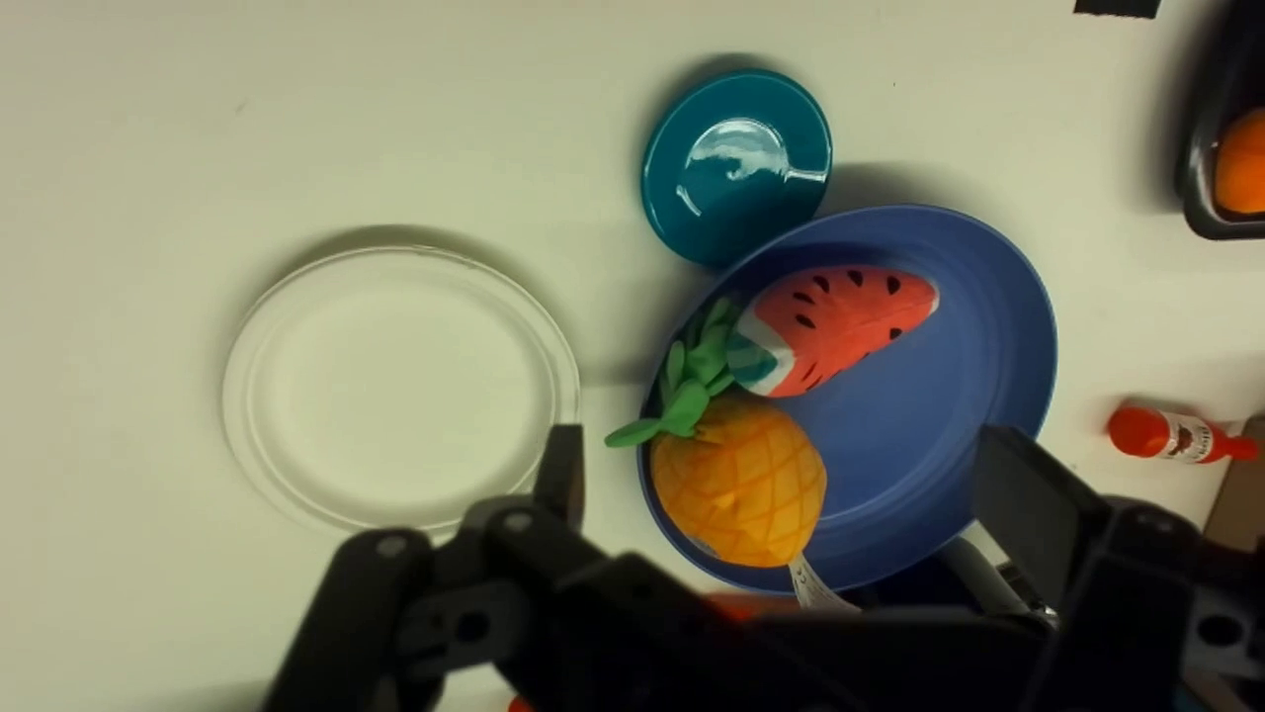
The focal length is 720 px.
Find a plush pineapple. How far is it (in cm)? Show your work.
Position in the image: (741, 486)
Edge pixels: (664, 367), (809, 539)
Span in pixels = sqrt((809 - 664)^2 + (539 - 367)^2) = 225 px
True span ≈ 11.6 cm
Distance = focal length * true span / span in pixels = 720 * 11.6 / 225 = 37.1 cm
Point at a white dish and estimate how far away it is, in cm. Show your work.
Position in the image: (401, 385)
Edge pixels: (223, 382), (578, 395)
Span in pixels = sqrt((578 - 223)^2 + (395 - 382)^2) = 355 px
True span ≈ 17.8 cm
Distance = focal length * true span / span in pixels = 720 * 17.8 / 355 = 36.1 cm
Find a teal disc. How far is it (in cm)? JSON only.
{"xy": [735, 148], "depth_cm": 35.7}
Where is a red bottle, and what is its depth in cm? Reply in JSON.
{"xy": [1177, 436], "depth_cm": 47.8}
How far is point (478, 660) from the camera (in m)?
0.12
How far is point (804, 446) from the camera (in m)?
0.37
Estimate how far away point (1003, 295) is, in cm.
40.8
